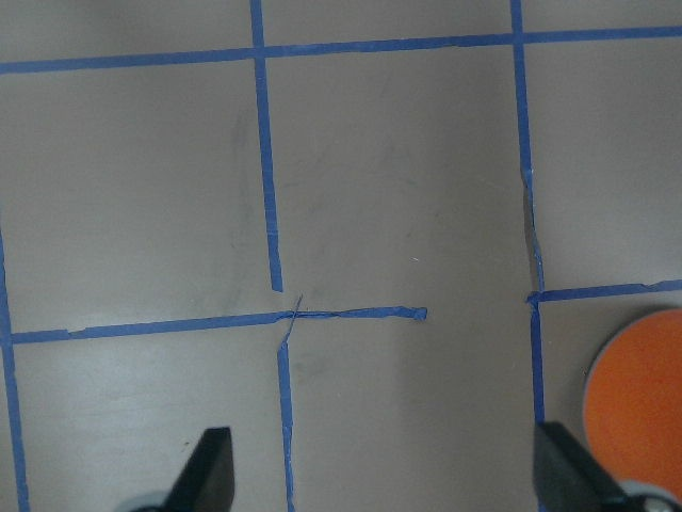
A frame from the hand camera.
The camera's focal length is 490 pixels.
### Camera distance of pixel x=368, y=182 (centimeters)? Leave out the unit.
45.1

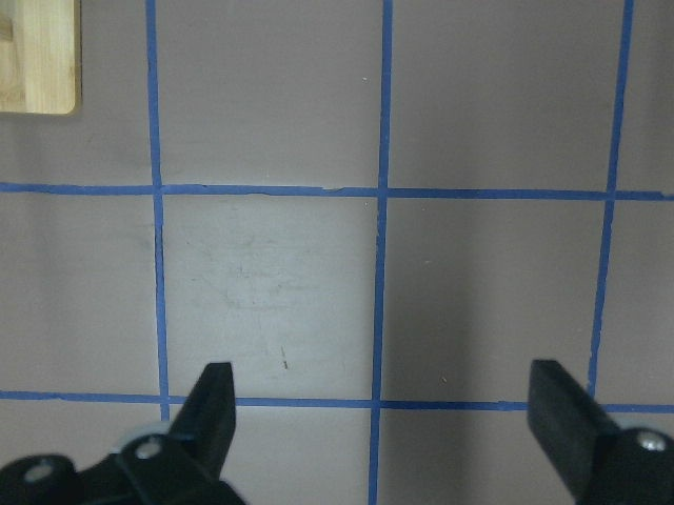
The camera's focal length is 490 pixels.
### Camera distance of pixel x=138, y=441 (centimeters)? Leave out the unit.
10.1

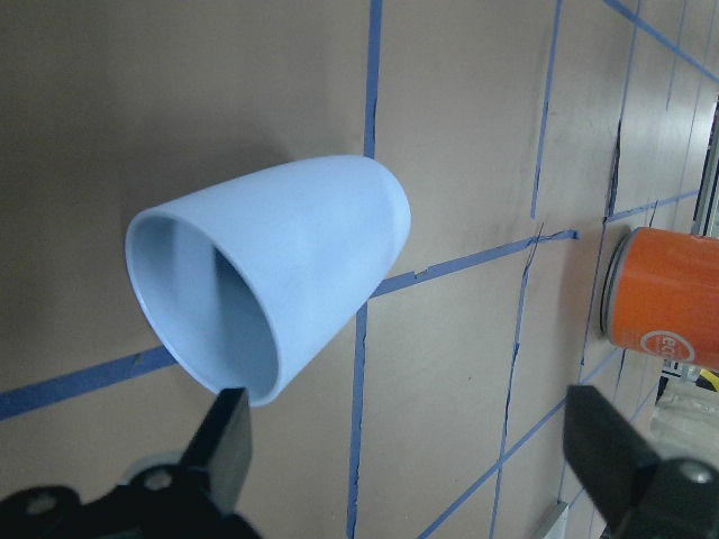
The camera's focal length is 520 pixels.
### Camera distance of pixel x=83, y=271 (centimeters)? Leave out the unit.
17.3

